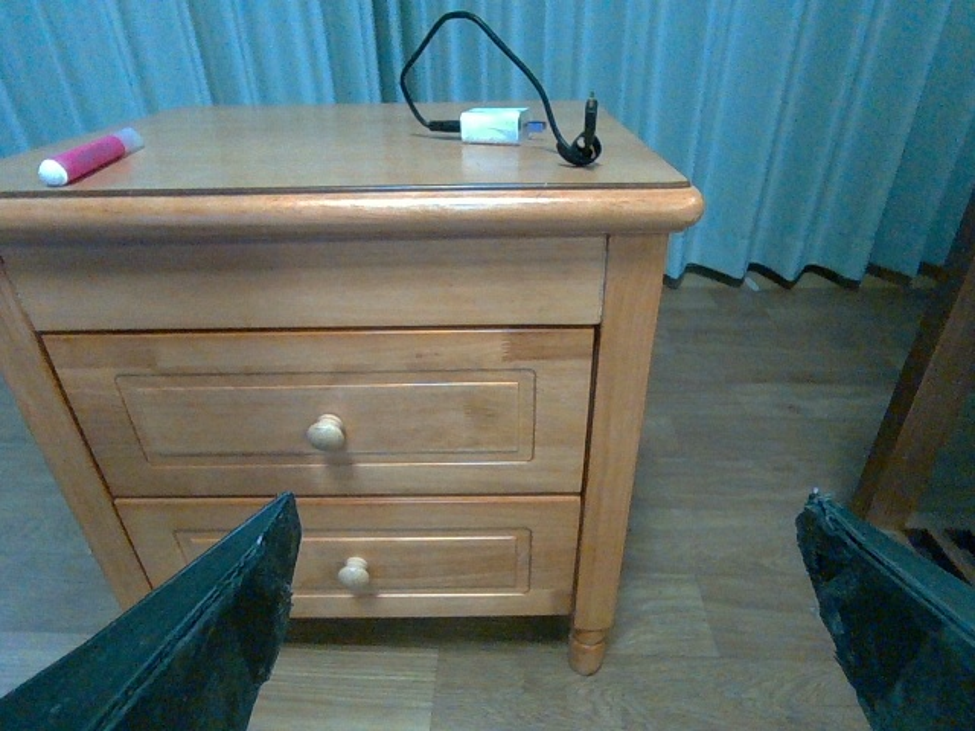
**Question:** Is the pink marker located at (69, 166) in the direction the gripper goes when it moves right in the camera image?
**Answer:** No.

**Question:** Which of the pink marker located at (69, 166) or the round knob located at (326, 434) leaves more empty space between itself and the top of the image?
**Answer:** The round knob.

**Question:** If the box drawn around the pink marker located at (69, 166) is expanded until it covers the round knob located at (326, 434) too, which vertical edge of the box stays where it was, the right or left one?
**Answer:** Left.

